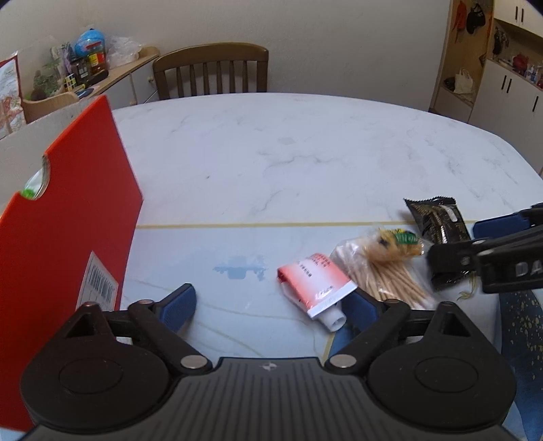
Operator: How far is point x=342, y=171 from me, looking through this camera?
Robot: 250 millimeters
Operator: Now determine: point x=96, y=62 or the black snack packet, which is farther from the camera?
Robot: point x=96, y=62
Operator: Locate a red box and estimate the distance from the camera (mm).
Robot: x=64, y=221, 101 millimeters
